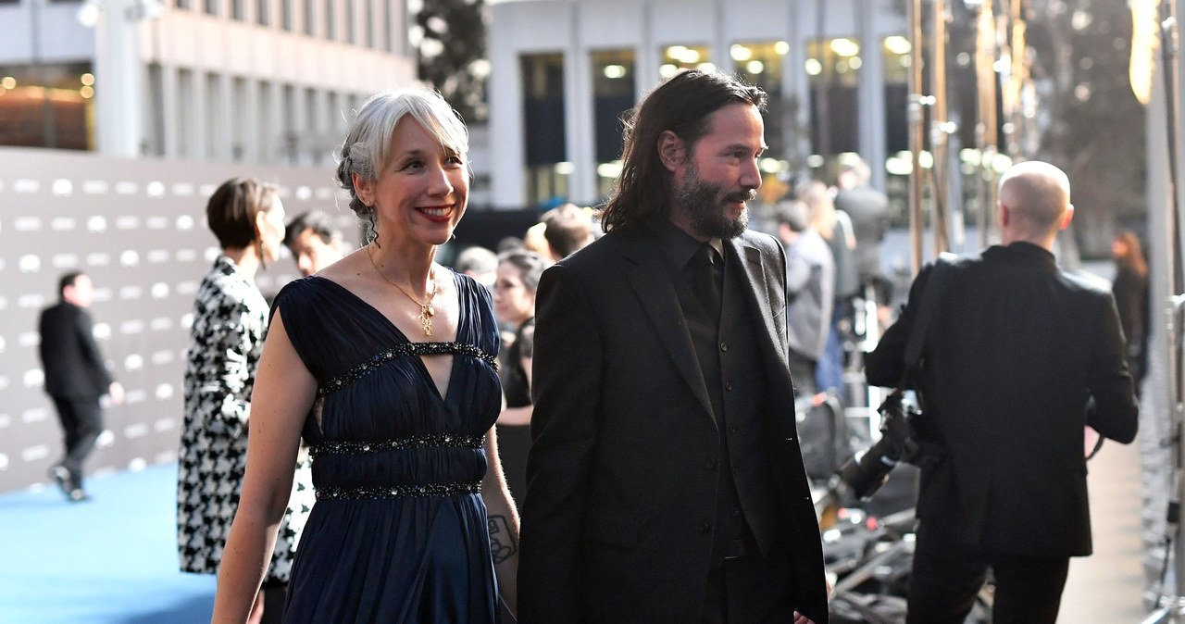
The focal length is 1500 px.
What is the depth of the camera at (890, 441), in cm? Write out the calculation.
Edges: (912, 404), (853, 499)
Actual span ≈ 39.3 cm
Span in pixels = √((912 − 853)² + (499 − 404)²) = 112 px
Distance = focal length × actual span / span in pixels = 1500 × 39.3 / 112 = 526.3 cm
